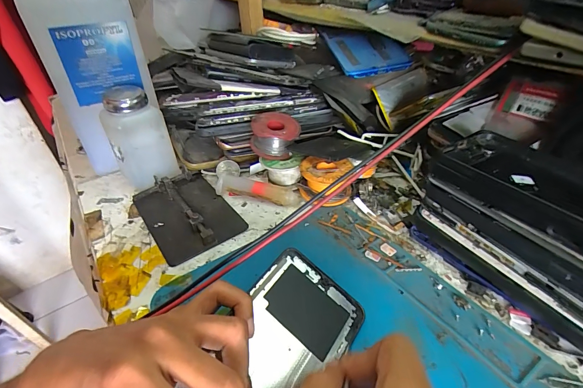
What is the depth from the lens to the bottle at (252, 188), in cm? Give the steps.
Opposite edges: (217, 182), (300, 199)
Actual span across the view: about 8.9 cm
Apparent span = sqrt((300 - 217)^2 + (199 - 182)^2) = 85 px
Focal length: about 320 px
Distance = focal length * actual span / apparent span = 320 * 8.9 / 85 = 33.5 cm
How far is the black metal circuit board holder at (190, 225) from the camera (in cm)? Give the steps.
Opposite edges: (161, 254), (236, 211)
Actual span across the view: about 8.7 cm
Apparent span = sqrt((236 - 161)^2 + (254 - 211)^2) = 86 px
Distance = focal length * actual span / apparent span = 320 * 8.7 / 86 = 32.4 cm
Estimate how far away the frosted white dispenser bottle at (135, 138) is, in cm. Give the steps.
Opposite edges: (114, 86), (154, 184)
Actual span across the view: about 11.7 cm
Apparent span = sqrt((154 - 114)^2 + (184 - 86)^2) = 106 px
Distance = focal length * actual span / apparent span = 320 * 11.7 / 106 = 35.3 cm
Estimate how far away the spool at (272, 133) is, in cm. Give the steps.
Opposite edges: (251, 128), (300, 128)
Actual span across the view: about 5.5 cm
Apparent span = 300 - 251 = 49 px
Distance = focal length * actual span / apparent span = 320 * 5.5 / 49 = 35.9 cm
